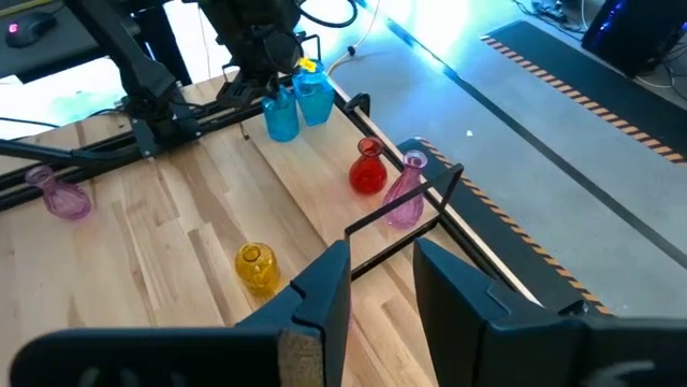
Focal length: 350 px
### What gripper opening do I need for the red vase at [366, 173]? In centimetres, please.
5.3 centimeters

### What gripper opening do I need for the yellow vase at [256, 261]? In centimetres, please.
6.2 centimeters

### Farther one, the yellow vase at [256, 261] or the pink vase at [66, 198]?
the pink vase

### The red vase at [366, 173] — depth? In centimetres, please.
59.6 centimeters

